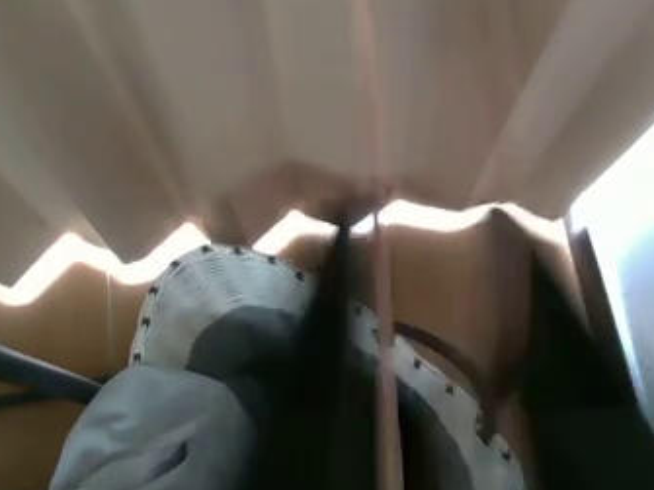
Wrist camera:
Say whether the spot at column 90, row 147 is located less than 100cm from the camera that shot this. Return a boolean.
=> True
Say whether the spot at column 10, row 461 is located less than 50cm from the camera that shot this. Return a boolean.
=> False
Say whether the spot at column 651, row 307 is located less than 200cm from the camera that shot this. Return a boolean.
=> True
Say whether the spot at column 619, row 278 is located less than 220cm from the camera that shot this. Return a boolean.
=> True
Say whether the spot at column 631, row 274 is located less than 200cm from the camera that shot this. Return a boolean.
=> True
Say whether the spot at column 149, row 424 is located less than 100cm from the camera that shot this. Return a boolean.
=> True
